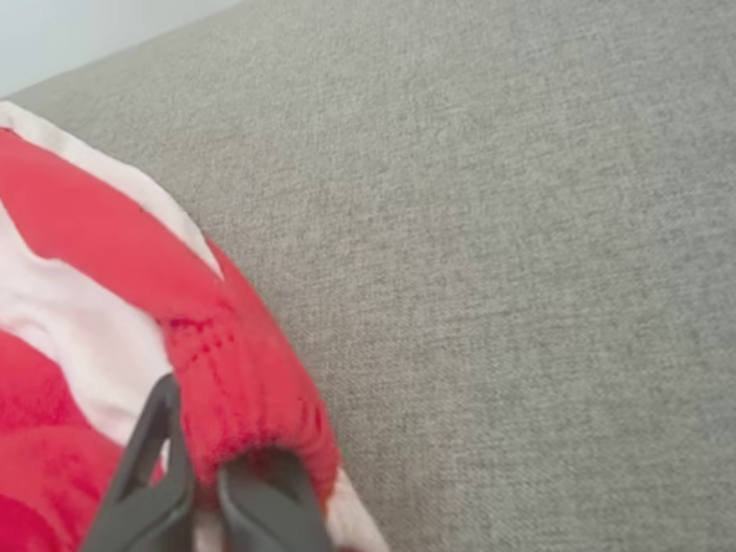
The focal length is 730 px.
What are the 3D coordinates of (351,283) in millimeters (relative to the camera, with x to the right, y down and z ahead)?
(-4, 2, 179)

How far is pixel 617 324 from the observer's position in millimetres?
151

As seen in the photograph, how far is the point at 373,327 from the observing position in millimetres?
167

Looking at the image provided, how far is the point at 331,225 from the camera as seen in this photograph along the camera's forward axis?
7.74 inches

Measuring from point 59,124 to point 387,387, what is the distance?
222mm

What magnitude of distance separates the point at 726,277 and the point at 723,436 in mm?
35

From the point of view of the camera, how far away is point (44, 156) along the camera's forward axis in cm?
22.2

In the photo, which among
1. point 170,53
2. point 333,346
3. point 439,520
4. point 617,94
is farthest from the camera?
point 170,53

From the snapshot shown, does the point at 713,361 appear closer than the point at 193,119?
Yes

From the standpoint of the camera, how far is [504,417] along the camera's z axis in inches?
5.61

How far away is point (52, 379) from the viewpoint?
161mm

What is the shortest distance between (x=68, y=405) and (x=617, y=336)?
0.382 feet

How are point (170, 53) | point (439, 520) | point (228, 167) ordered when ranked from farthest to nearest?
point (170, 53)
point (228, 167)
point (439, 520)

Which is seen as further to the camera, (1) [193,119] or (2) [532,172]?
(1) [193,119]

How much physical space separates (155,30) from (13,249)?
417 mm

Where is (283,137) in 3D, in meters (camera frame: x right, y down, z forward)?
(-0.027, -0.044, 0.237)

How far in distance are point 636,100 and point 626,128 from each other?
1.1 cm

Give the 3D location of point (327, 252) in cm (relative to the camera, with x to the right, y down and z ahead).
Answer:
(-1.0, -0.6, 19.0)

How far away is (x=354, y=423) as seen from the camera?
0.151m

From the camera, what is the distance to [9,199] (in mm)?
198

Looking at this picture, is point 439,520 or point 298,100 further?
point 298,100

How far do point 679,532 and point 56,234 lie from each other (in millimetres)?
152

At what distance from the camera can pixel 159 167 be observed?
0.249m
